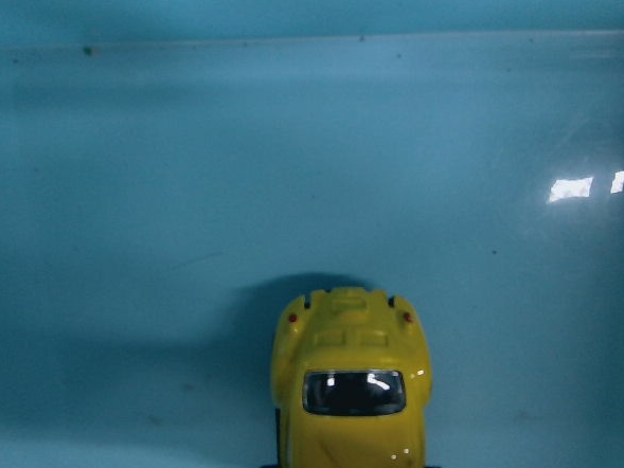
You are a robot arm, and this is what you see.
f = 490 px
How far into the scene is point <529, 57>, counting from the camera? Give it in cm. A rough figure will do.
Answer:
15
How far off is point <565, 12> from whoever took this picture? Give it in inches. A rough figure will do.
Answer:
5
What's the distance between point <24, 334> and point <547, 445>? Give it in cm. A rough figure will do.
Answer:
18
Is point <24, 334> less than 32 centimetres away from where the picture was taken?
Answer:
Yes.
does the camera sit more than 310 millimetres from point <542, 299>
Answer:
No.
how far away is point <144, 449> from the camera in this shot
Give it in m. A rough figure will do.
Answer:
0.18
